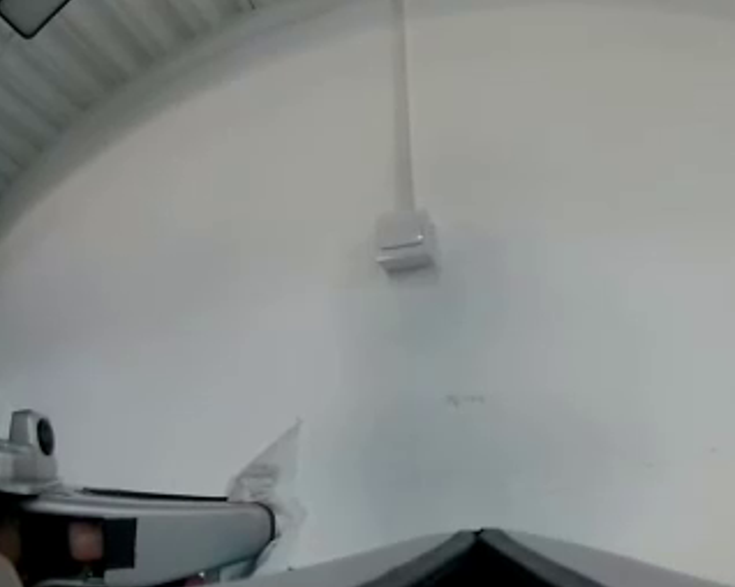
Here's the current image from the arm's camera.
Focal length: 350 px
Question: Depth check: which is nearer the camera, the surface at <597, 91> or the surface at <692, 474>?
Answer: surface at <692, 474>

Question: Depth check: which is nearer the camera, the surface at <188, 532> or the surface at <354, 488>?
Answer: surface at <188, 532>

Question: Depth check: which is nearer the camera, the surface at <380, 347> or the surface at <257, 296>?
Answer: surface at <380, 347>

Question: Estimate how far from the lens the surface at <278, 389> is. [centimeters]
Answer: 59.4

